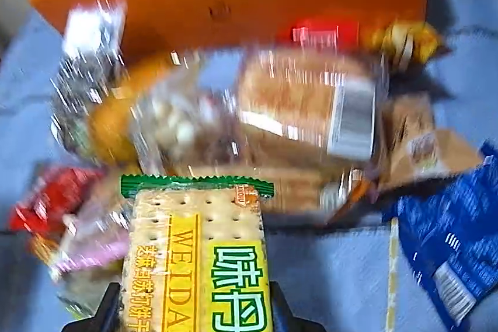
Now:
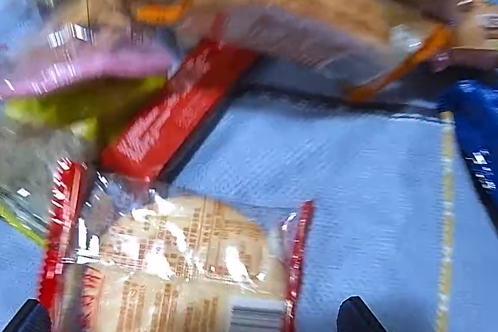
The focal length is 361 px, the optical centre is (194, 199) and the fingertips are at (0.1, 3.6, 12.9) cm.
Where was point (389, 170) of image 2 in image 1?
[346, 275]
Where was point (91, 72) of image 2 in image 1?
[128, 250]
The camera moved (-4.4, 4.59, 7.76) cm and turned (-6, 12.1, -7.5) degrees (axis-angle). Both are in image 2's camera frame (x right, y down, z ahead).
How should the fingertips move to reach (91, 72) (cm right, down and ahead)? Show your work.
Match in image 1: (128, 250)
Lens distortion: too large to triangulate
Depth by eye ≈ 12.5 cm
Right of the camera ≈ -3.9 cm
Down from the camera ≈ -4.7 cm
Offset = (right, down, depth) - fingertips = (-3.9, -4.7, 12.5) - (0.1, 3.6, 12.9) = (-4.0, -8.3, -0.4) cm
Is that point where the fingertips would close? no
